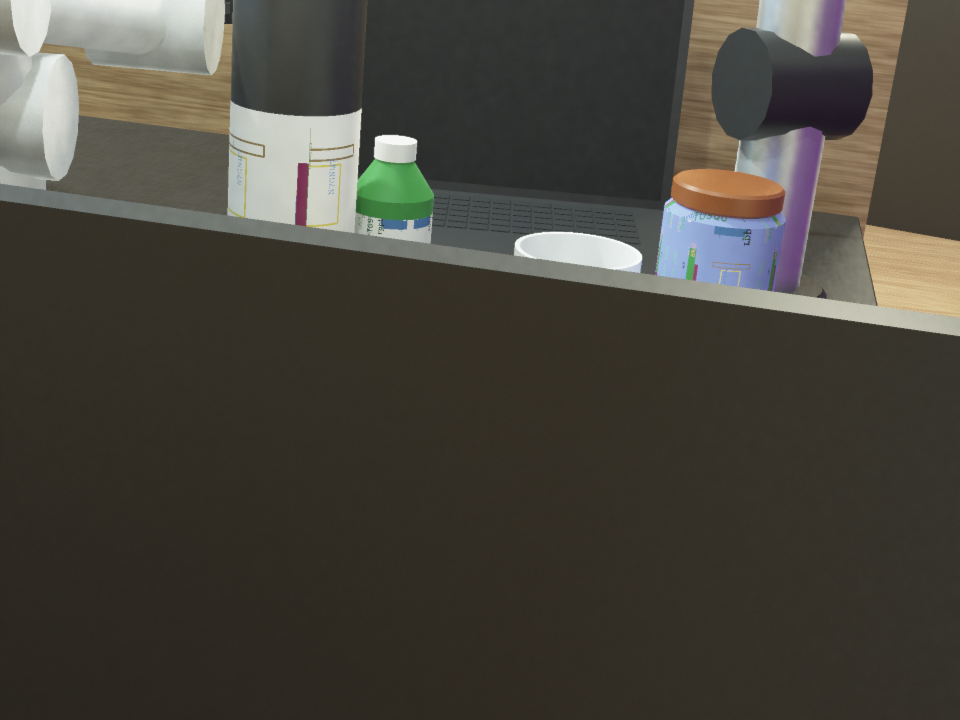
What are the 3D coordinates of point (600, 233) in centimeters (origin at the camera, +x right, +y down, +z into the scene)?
(10.6, -11.1, 126.1)

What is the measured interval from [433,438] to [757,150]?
606 millimetres

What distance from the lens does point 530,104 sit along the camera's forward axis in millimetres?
1340

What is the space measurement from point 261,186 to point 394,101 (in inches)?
16.45

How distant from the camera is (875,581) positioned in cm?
48.3

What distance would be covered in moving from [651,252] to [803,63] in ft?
0.868

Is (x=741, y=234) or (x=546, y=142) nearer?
(x=741, y=234)

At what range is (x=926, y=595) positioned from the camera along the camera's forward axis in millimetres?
481

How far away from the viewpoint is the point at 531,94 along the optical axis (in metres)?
1.337

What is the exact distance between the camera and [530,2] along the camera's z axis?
1317mm

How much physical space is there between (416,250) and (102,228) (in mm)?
109

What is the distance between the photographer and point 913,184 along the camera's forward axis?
4.243m

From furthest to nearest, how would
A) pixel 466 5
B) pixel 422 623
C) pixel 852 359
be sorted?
pixel 466 5 > pixel 422 623 > pixel 852 359

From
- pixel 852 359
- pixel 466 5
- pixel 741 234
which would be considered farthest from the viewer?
pixel 466 5

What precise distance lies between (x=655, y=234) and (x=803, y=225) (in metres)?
0.238

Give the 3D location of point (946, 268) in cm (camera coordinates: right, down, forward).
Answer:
(128.6, -25.2, 394.8)

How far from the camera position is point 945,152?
418.1 cm

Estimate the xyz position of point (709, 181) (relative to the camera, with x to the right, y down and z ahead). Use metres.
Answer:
(0.148, -0.115, 0.922)

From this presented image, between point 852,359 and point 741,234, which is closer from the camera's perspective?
point 852,359

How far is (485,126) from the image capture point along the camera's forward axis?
4.414 feet

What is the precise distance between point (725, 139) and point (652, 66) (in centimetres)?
17.9

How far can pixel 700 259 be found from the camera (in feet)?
2.978

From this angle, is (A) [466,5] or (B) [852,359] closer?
(B) [852,359]
